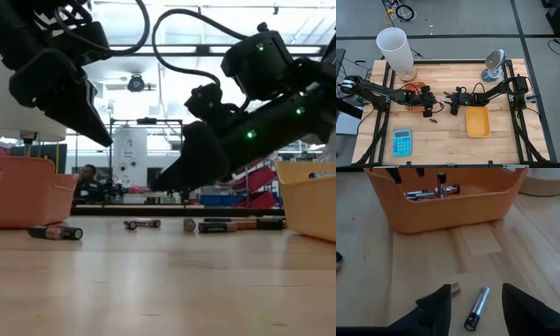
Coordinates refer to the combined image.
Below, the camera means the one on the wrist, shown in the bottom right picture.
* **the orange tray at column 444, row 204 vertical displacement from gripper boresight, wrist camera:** Up: 5 centimetres.
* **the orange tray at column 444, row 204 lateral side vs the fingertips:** Left.
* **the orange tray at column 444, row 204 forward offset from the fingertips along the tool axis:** 12 centimetres.
